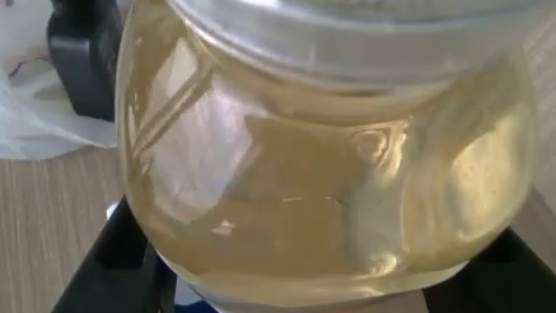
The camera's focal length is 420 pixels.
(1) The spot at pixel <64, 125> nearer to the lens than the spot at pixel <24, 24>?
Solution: yes
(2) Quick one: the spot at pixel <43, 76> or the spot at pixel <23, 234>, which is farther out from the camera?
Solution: spot at pixel <43, 76>
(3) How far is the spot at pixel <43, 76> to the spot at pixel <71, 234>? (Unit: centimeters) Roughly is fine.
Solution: 15
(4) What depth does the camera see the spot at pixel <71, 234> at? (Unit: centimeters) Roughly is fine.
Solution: 30
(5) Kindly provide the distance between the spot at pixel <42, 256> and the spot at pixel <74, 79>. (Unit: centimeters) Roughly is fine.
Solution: 13
